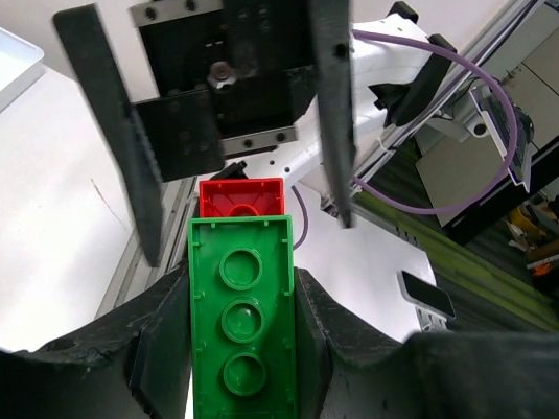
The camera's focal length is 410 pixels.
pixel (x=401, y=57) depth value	44 centimeters
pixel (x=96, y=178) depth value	59 centimeters
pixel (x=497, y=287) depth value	334 centimeters
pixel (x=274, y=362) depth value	12 centimeters
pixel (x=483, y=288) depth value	317 centimeters
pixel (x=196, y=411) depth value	12 centimeters
